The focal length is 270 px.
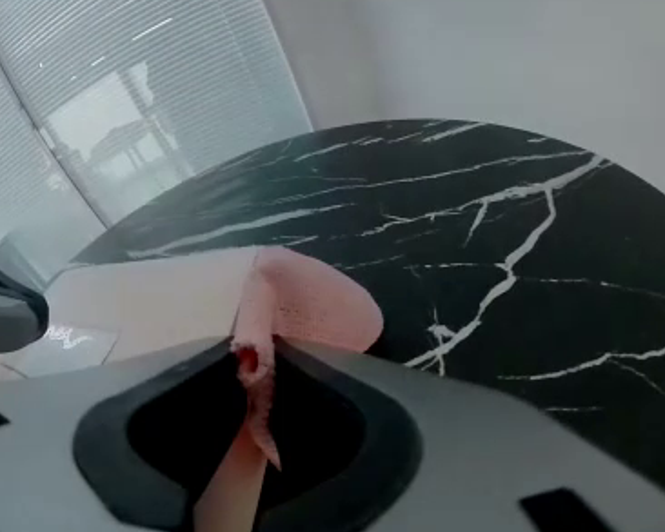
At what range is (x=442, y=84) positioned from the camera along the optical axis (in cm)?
65.5

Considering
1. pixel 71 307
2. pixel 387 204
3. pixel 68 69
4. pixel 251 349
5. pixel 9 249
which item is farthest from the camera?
pixel 9 249

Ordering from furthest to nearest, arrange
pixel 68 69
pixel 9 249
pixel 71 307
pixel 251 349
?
pixel 9 249 → pixel 68 69 → pixel 71 307 → pixel 251 349

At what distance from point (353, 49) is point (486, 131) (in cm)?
87.5

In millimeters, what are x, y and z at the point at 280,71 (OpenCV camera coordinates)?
(-169, -745, 874)

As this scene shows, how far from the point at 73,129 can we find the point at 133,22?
0.509 m

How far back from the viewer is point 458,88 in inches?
24.10

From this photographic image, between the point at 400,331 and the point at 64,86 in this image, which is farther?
the point at 64,86

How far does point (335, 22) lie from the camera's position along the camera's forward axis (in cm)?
77.2

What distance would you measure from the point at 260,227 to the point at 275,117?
913 millimetres

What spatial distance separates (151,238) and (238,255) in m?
0.263

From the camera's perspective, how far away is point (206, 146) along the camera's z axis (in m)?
0.954

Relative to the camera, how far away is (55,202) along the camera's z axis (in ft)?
2.692

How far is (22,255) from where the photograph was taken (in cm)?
87.8

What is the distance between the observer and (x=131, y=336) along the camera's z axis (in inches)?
5.26

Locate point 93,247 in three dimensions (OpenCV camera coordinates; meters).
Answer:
(-0.416, -0.012, 0.370)

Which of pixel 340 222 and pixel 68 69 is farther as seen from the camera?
pixel 68 69

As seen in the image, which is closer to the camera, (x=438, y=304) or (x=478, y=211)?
(x=438, y=304)

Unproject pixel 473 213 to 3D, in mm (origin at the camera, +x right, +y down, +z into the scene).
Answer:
(111, -37, 210)

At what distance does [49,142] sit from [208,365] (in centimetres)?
135.0

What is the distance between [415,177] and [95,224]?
53.87 inches

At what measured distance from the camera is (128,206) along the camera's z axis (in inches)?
38.56

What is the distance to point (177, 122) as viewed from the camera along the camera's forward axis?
85.0 centimetres
